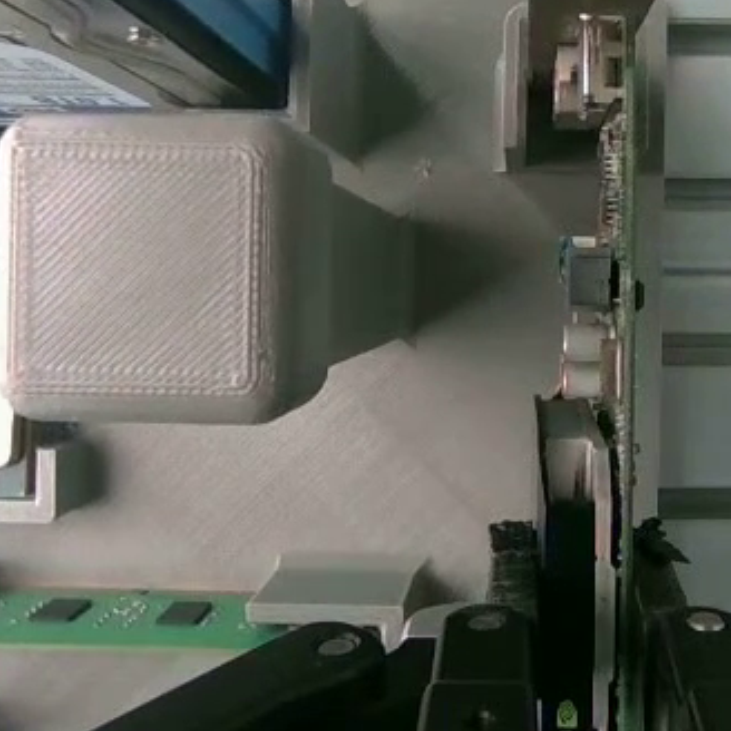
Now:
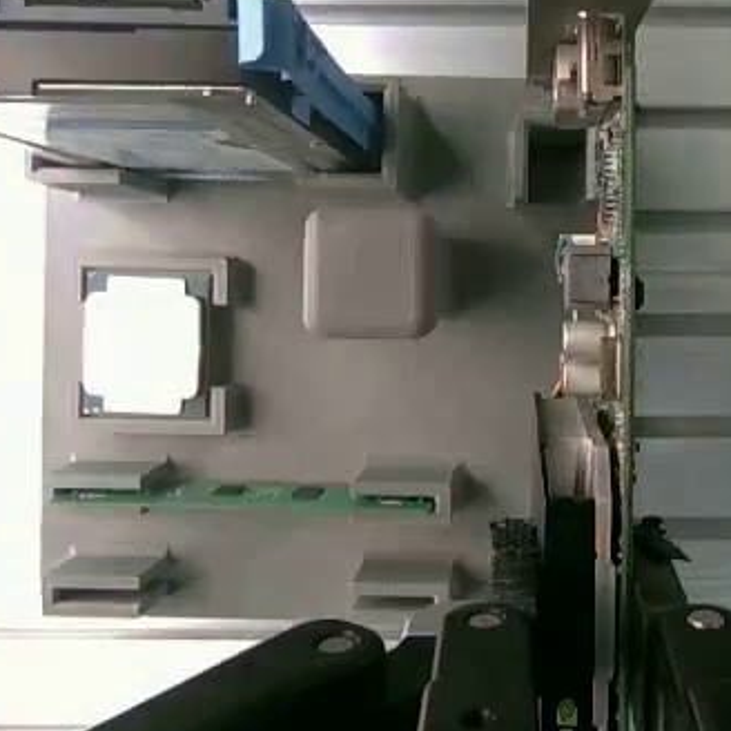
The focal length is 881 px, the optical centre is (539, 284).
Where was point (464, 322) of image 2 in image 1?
[430, 346]
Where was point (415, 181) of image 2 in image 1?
[348, 127]
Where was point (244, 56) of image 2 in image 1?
out of view
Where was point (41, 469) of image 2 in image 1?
out of view
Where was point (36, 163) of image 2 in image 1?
out of view
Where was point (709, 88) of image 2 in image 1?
out of view
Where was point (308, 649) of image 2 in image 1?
on the gripper
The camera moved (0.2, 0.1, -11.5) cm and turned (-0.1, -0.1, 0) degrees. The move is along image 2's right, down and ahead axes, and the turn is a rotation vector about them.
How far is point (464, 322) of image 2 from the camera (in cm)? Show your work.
Same point in image 1: (430, 346)
Lens distortion: small
With the camera's turn undone = (430, 346) rotated by (0.1, 0.1, 0) degrees = (432, 344)
Parallax in x = 432 - 464 = -32 px
Pixels from centre = 432 - 539 = -107 px
Depth = (focal length * move right - pixels from centre * move ahead) / parallax = (881 * 0.2 - (-107) * (-11.5)) / (-32) = (176.2 - 1230.5) / (-32) = -1054.3 / (-32) = 32.9 cm
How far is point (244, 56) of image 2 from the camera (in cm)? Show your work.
Same point in image 1: out of view, so can't triangulate
Estimated depth ≈ 17.4 cm
